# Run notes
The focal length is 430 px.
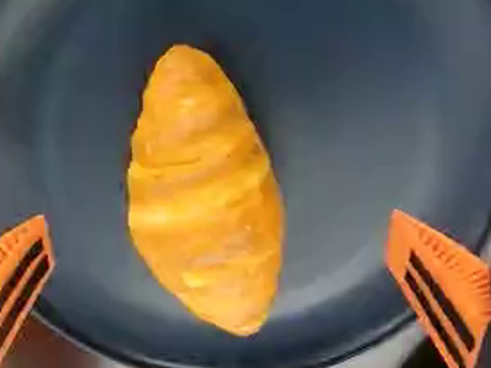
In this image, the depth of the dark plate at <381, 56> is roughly 184mm.
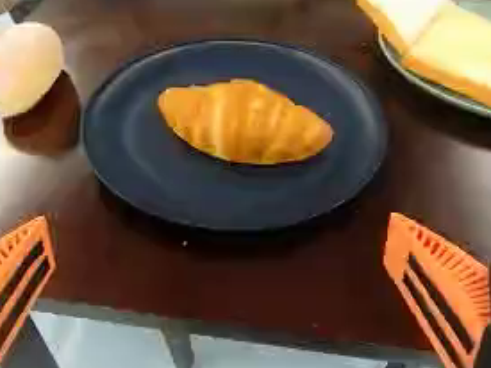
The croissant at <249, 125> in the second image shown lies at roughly 319mm from the camera.
